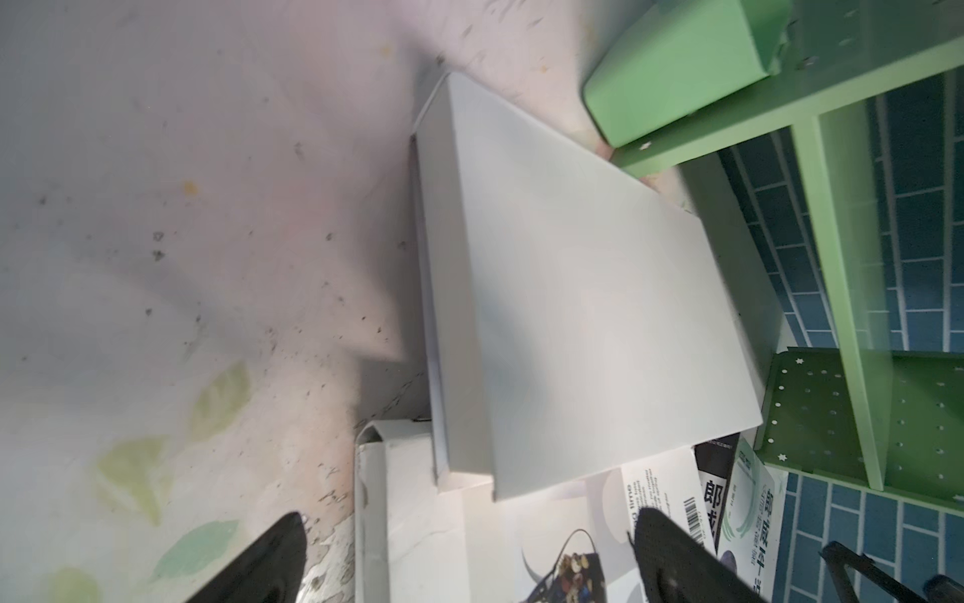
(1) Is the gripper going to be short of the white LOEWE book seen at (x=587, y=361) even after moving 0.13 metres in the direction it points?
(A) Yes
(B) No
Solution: B
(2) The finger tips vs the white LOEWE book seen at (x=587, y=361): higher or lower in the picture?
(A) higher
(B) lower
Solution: B
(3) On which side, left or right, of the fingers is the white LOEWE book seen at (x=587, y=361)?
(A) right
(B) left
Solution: A
